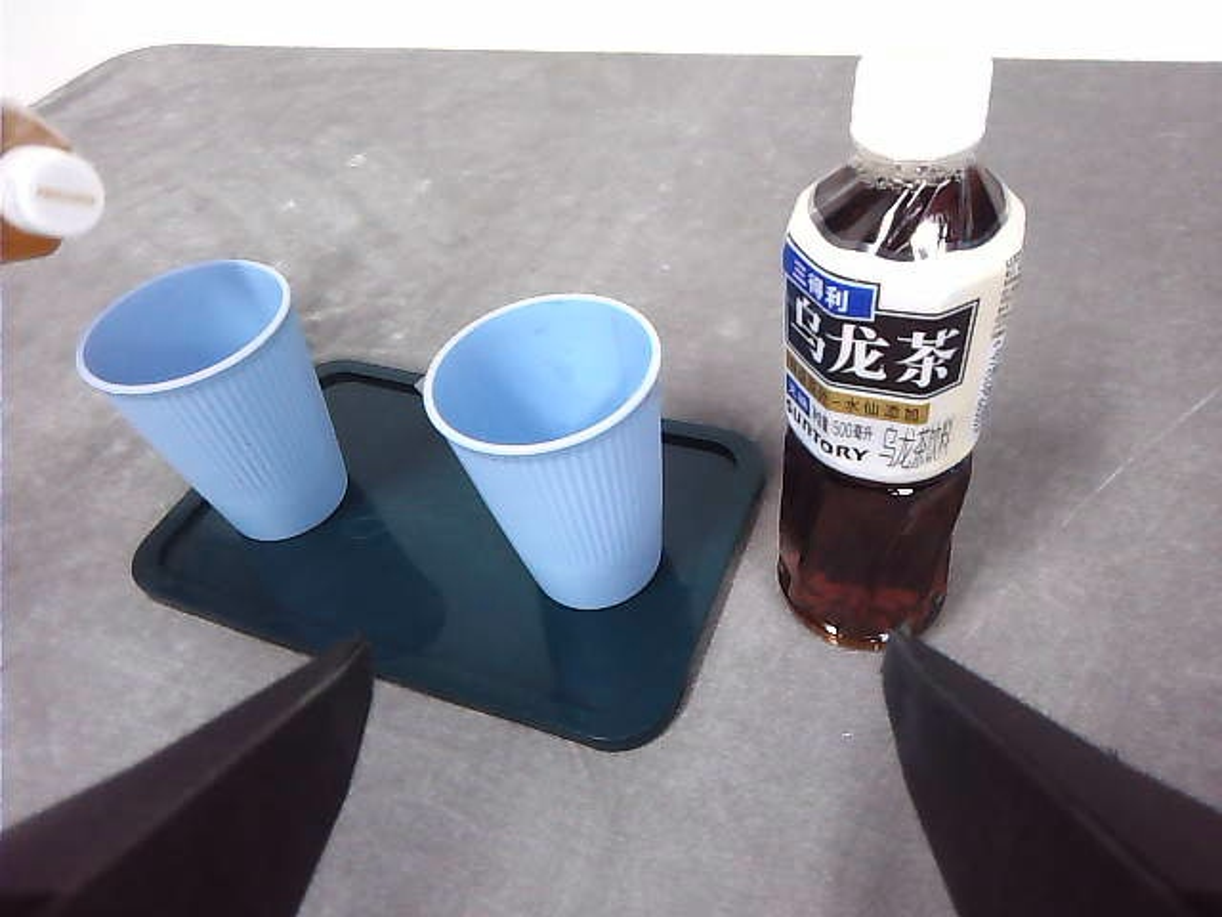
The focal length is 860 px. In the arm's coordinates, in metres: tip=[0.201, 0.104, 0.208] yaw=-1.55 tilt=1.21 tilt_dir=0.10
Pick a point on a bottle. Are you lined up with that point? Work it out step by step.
Bottle: at (905, 239)
Where the gripper would land if lowered straight down: below the image
Gap right in the image ~ 0.064 m
Gap up in the image ~ 0.115 m
Image right, in the arm's axes = (cos(yaw), sin(yaw)) = (cos(-1.55), sin(-1.55)) = (0.021, -1.000)
Image up, in the arm's axes = (-sin(yaw), cos(yaw)) = (1.000, 0.021)
Move = gap right * image right + gap up * image up = 0.064 * (0.021, -1.000) + 0.115 * (1.000, 0.021) = (0.116, -0.062) m
New position = tip + move = (0.201, 0.104) + (0.116, -0.062) = (0.317, 0.042) m
Length of the move = sqrt(0.116**2 + (-0.062)**2) = 0.132 m
Lined up (within 0.02 m)? 0.132 >= 0.02, so no
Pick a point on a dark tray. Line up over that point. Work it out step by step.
Dark tray: at (409, 568)
Where the gripper would land if lowered straight down: below the image
Gap right in the image ~ -0.127 m
Gap up in the image ~ 0.171 m
Image right, in the arm's axes = (cos(yaw), sin(yaw)) = (cos(-1.55), sin(-1.55)) = (0.021, -1.000)
Image up, in the arm's axes = (-sin(yaw), cos(yaw)) = (1.000, 0.021)
Move = gap right * image right + gap up * image up = -0.127 * (0.021, -1.000) + 0.171 * (1.000, 0.021) = (0.168, 0.131) m
New position = tip + move = (0.201, 0.104) + (0.168, 0.131) = (0.369, 0.235) m
Length of the move = sqrt(0.168**2 + 0.131**2) = 0.213 m
Lined up before the move (within 0.02 m)? 0.213 >= 0.02, so no
